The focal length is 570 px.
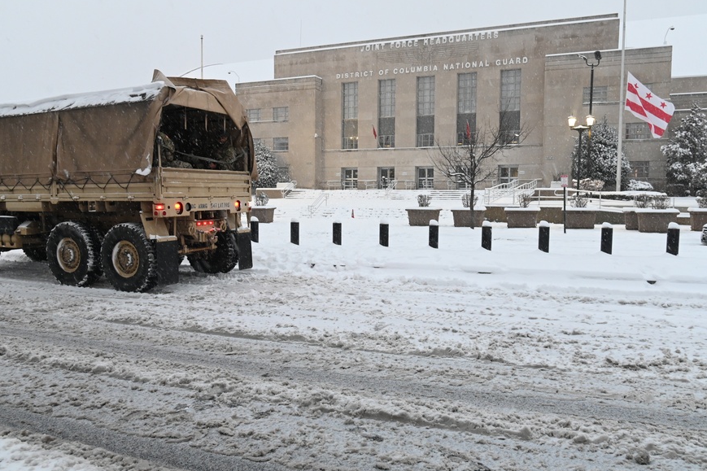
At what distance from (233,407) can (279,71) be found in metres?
64.7

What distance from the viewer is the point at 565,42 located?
53.4m

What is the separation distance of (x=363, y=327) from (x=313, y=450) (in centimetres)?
339

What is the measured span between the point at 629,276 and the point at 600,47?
48.8 m

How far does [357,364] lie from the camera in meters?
5.68

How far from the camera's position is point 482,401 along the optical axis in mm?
4722

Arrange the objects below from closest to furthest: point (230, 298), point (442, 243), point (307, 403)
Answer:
point (307, 403) → point (230, 298) → point (442, 243)

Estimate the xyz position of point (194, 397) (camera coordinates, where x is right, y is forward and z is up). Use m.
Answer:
(-1.34, 4.79, -1.36)

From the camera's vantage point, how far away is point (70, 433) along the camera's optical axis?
409 cm

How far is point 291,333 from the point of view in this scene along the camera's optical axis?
22.4ft

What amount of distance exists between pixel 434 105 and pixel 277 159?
17637 mm

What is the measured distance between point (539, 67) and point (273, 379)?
55.2 metres

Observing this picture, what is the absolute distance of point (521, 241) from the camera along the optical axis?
57.8 ft

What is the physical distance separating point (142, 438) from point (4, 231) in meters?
9.02

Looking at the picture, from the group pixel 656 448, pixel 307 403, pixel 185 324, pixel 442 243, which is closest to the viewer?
pixel 656 448

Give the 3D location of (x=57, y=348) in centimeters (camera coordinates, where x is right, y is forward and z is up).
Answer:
(-323, 620, -123)

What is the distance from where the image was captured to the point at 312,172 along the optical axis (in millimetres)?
60960

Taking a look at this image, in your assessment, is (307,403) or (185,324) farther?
(185,324)

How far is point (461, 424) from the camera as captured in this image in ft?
13.9

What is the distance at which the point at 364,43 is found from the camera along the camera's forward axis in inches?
2397

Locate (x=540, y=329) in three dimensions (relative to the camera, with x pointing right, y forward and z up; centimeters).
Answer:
(233, 713, -117)

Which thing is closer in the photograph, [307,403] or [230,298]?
[307,403]

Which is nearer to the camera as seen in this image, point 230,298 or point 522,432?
point 522,432
